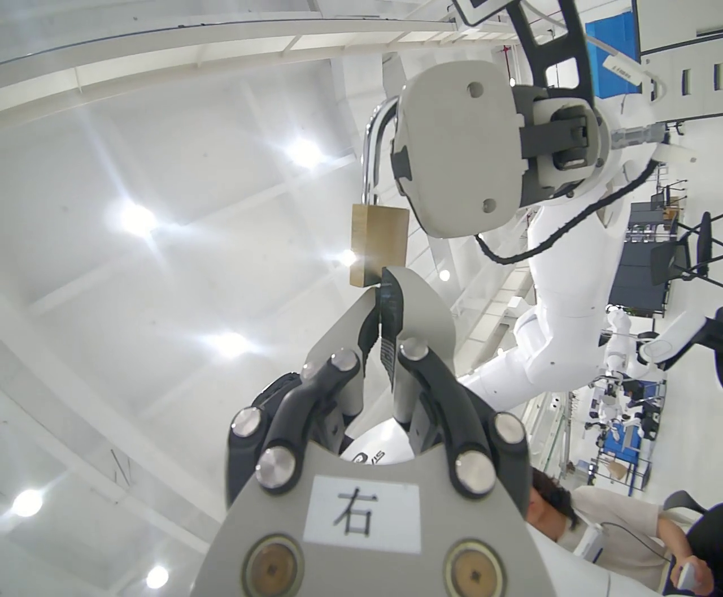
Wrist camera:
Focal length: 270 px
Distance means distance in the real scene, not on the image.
How much distance lies between the spot at pixel (203, 362) and the spot at pixel (213, 146), point to point?
2.35m
how far is the spot at pixel (269, 225) from the spot at pixel (325, 117) in real life
1.59m
Distance of the spot at pixel (203, 362) from camera < 1.2m? (Y/N)
N
If I'm looking through this camera, how far away is the spot at pixel (213, 146)?
2.75m
For this image, determine the depth of the spot at pixel (328, 175).
3.55m
Camera distance of the spot at pixel (325, 117)?
3.41m
At what distance from the camera does the spot at pixel (134, 453) appear?
2.57m
